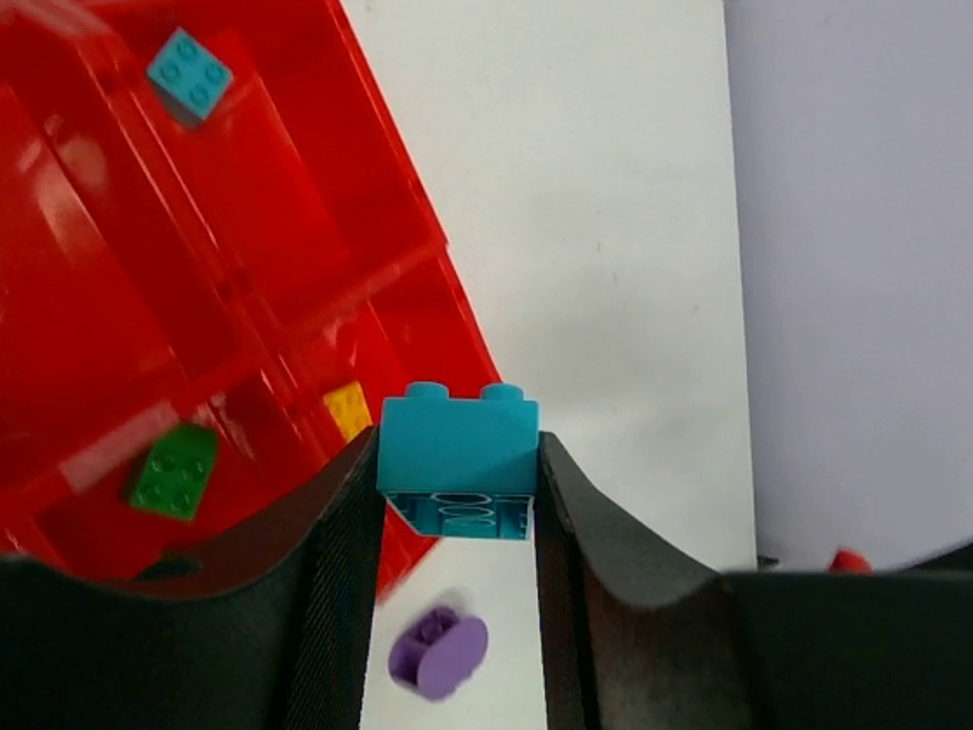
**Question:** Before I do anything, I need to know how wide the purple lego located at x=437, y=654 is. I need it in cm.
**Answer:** 5.9 cm.

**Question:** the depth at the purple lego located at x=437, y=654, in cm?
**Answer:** 43.0 cm.

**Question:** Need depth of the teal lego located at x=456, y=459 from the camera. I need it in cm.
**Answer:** 13.2 cm.

